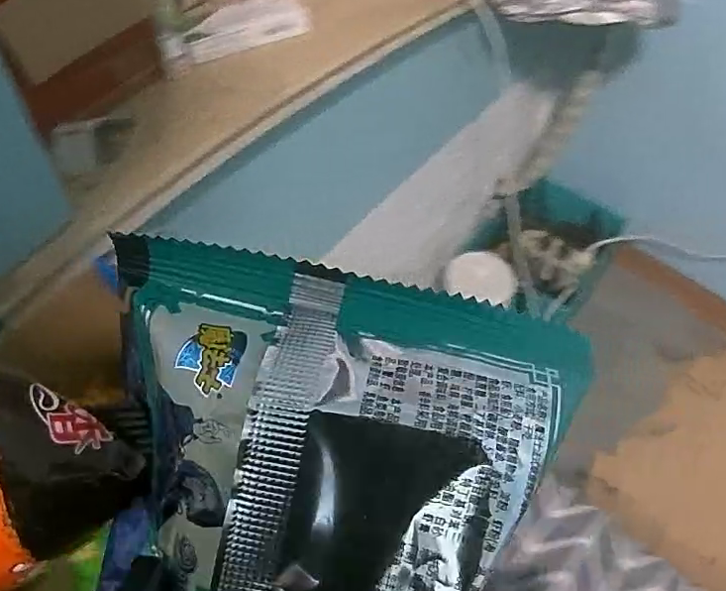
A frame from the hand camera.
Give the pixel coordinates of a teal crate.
(560, 237)
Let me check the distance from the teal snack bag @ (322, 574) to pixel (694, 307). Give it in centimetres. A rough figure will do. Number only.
145
